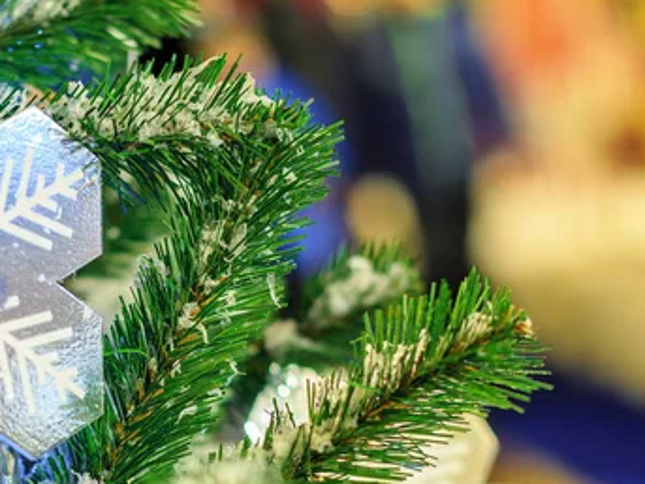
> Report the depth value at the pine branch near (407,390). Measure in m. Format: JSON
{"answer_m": 0.380}
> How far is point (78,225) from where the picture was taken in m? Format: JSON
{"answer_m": 0.365}
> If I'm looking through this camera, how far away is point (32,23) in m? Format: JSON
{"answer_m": 0.379}
